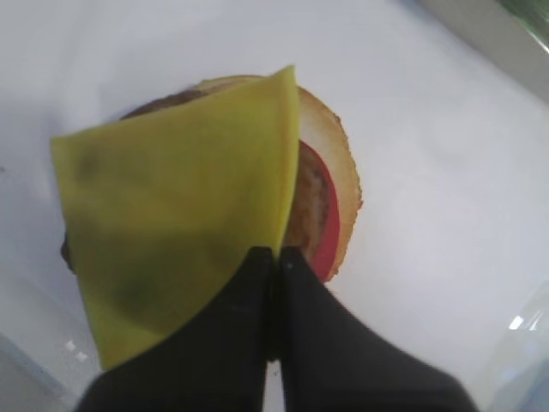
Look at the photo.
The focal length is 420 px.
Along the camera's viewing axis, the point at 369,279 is 189 mm out.
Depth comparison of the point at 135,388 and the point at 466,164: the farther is the point at 466,164.
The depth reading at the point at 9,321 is 176 mm.
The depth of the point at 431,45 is 191 mm.
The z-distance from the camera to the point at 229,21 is 185 mm.
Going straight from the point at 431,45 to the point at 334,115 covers 61 mm.
